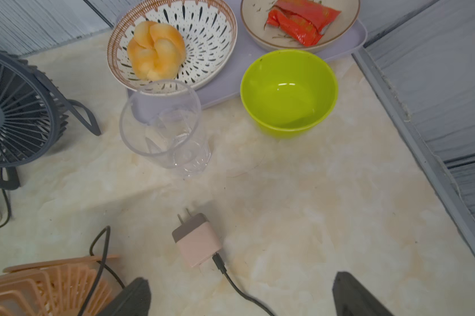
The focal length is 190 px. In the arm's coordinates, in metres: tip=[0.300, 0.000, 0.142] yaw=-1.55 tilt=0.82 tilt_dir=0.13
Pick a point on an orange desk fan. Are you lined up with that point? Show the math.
Orange desk fan: pixel (36, 294)
Spot straight below the gripper: (246, 262)
Offset right in the image: about -0.138 m
Offset up in the image: about -0.015 m
Image right, in the arm's axes = (cos(yaw), sin(yaw)) = (cos(-1.55), sin(-1.55)) = (0.021, -1.000)
Image up, in the arm's axes = (-sin(yaw), cos(yaw)) = (1.000, 0.021)
Move = offset right * image right + offset up * image up = -0.138 * (0.021, -1.000) + (-0.015) * (1.000, 0.021) = (-0.018, 0.138) m
Target = tip + move = (0.300, 0.000) + (-0.018, 0.138) = (0.282, 0.138) m
Distance to move = sqrt((-0.018)^2 + 0.138^2) = 0.139 m
Lined up (within 0.02 m)? 0.139 >= 0.02, so no
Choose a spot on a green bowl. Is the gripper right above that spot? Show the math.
Green bowl: pixel (288, 92)
Spot straight below the gripper: (246, 262)
Offset right in the image: about 0.064 m
Offset up in the image: about 0.209 m
Image right, in the arm's axes = (cos(yaw), sin(yaw)) = (cos(-1.55), sin(-1.55)) = (0.021, -1.000)
Image up, in the arm's axes = (-sin(yaw), cos(yaw)) = (1.000, 0.021)
Move = offset right * image right + offset up * image up = 0.064 * (0.021, -1.000) + 0.209 * (1.000, 0.021) = (0.210, -0.060) m
Target = tip + move = (0.300, 0.000) + (0.210, -0.060) = (0.510, -0.060) m
Distance to move = sqrt(0.210^2 + (-0.060)^2) = 0.218 m
Lined up (within 0.02 m)? 0.218 >= 0.02, so no
